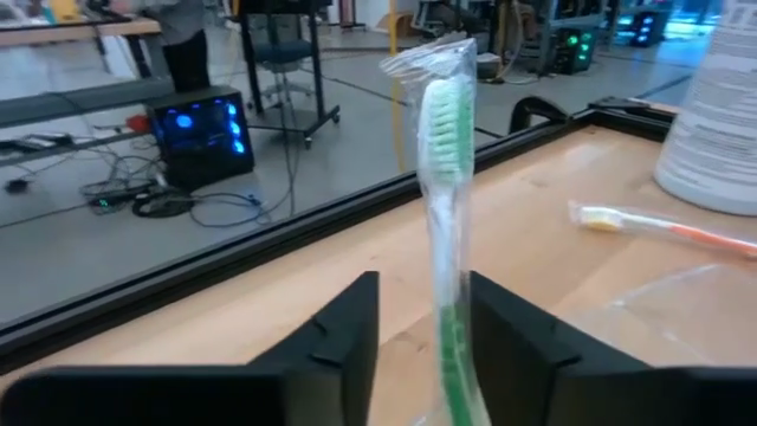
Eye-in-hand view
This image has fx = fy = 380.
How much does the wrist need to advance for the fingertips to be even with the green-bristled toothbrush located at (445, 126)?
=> Approximately 0.011 meters.
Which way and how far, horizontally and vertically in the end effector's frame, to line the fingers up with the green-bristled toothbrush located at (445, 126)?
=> 0.007 meters right; 0.043 meters up.
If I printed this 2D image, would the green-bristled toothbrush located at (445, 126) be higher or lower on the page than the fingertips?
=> Higher.
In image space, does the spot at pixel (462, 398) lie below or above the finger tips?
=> Below.
